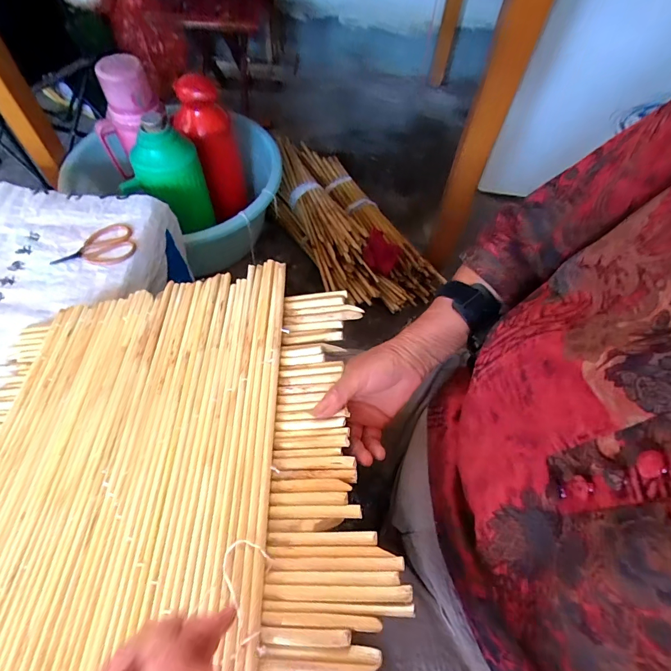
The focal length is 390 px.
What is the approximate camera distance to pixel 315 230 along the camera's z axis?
896 mm

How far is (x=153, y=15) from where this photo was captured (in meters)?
1.047

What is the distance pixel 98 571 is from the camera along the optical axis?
0.312 metres

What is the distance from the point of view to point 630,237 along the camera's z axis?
21.5 cm

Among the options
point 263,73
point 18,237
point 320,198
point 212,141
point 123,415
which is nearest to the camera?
point 123,415

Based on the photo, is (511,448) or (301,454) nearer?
(511,448)

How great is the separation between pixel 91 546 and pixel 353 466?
9.15 inches

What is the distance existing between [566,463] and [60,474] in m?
0.431

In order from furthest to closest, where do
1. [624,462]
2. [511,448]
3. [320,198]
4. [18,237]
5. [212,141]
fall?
[320,198]
[212,141]
[18,237]
[511,448]
[624,462]

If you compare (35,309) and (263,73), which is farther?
(263,73)

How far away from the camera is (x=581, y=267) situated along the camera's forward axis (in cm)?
25.4

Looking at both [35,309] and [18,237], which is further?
[18,237]

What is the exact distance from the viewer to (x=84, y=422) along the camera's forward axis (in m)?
0.400

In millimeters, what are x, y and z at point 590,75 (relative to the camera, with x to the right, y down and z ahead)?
(466, -475, 705)

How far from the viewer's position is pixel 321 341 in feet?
1.341

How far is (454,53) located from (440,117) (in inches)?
7.02

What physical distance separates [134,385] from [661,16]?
1.024 metres

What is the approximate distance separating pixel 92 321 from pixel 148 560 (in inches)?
12.01

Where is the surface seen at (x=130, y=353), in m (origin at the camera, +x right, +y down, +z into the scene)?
(-0.233, 0.020, 0.439)

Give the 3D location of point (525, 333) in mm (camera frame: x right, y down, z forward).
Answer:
(131, -1, 266)

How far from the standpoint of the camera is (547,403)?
9.47 inches

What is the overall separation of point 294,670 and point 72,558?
209mm

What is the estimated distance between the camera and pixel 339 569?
287 millimetres
